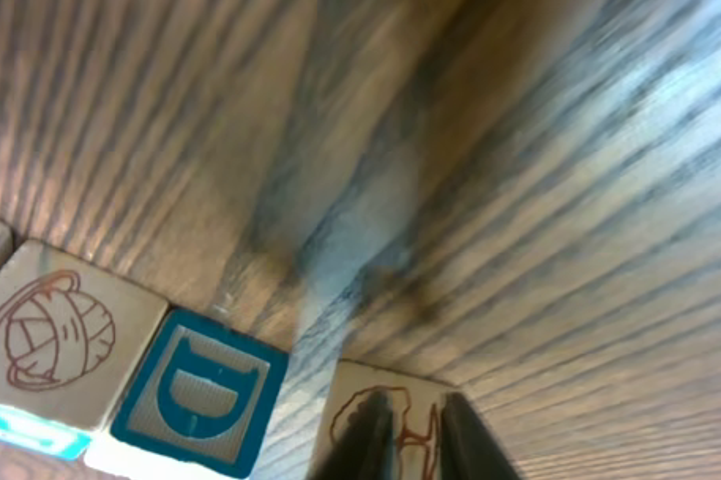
Moving leftward in the image from the faint drawing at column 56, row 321, is the gripper heading toward or away from the cube at column 182, row 441?
away from
Which is horizontally closer to the left edge of the image, the faint drawing or the cube at column 182, row 441?
the faint drawing
After a quarter turn clockwise of the image, which of the faint drawing or the cube at column 182, row 441 lies closer to the left edge?
the cube
